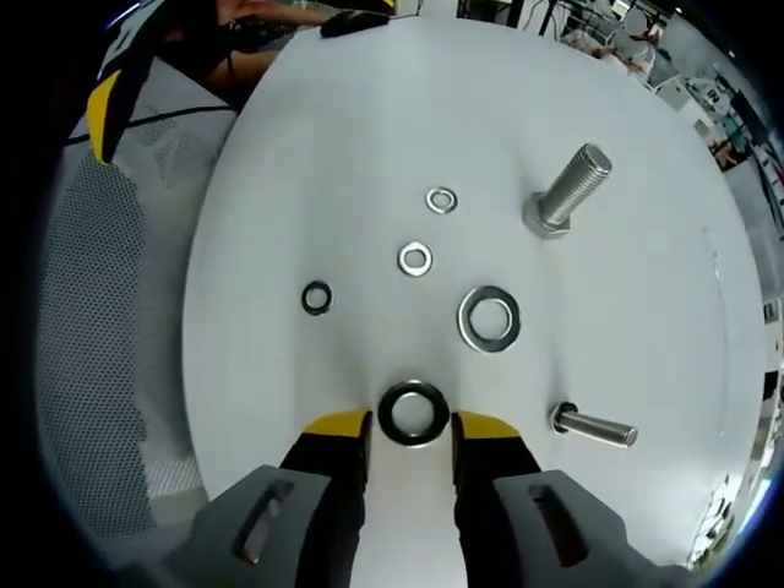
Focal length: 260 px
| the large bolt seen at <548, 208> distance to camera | 12.5 cm |
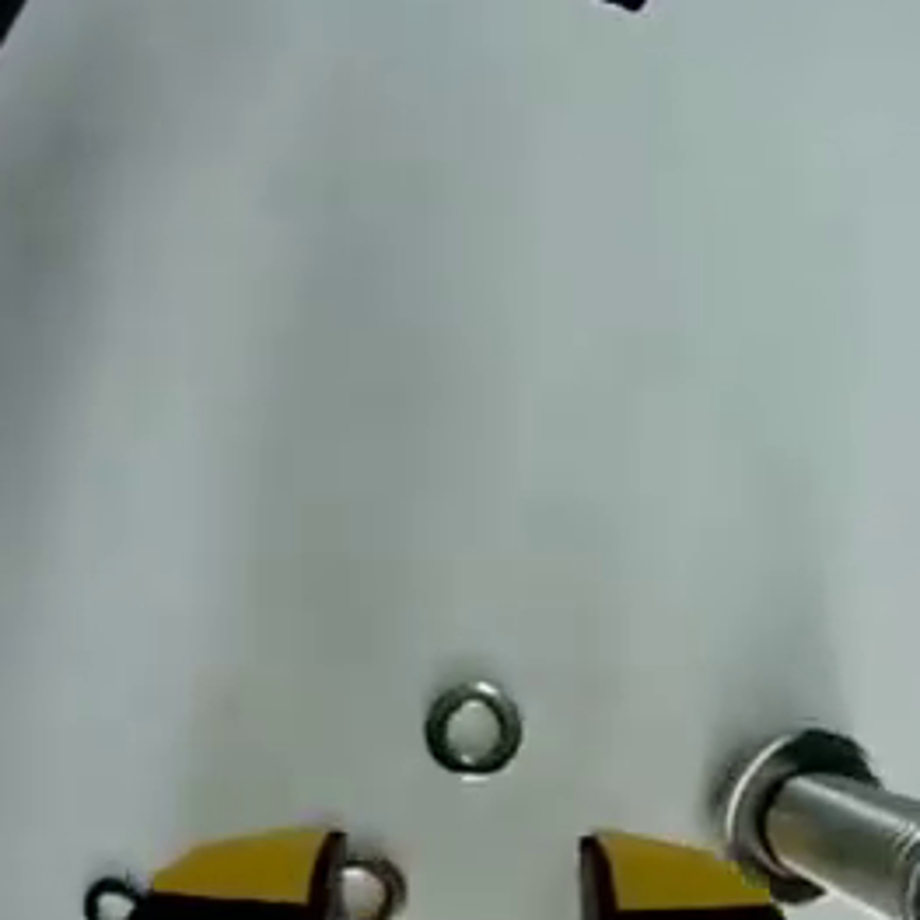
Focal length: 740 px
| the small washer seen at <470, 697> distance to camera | 14.5 cm |
